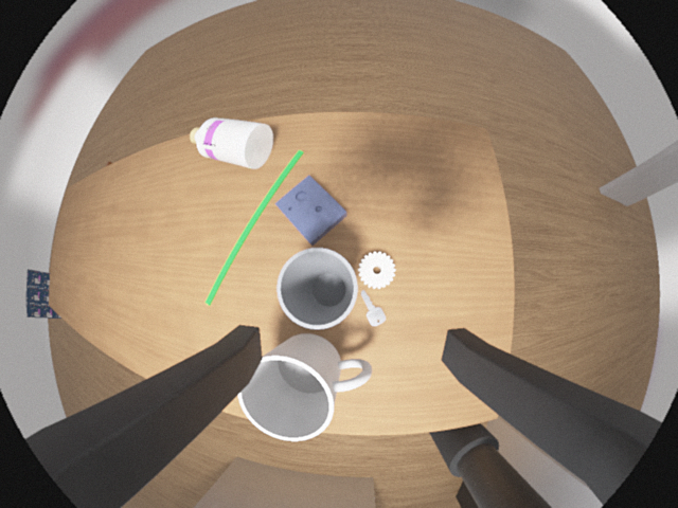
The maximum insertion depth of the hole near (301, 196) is 0.2 inches.
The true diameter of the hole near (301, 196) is 0.6 inches.
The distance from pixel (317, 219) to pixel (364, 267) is 3.3 inches.
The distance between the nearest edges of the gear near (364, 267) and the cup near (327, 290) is 0.6 inches.
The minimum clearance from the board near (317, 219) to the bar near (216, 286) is 0.7 inches.
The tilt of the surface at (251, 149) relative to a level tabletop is 90 deg.
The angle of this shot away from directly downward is 11 deg.
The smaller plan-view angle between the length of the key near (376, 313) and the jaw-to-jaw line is 61 deg.
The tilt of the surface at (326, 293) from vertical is 90 deg.
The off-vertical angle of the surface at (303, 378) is 90 deg.
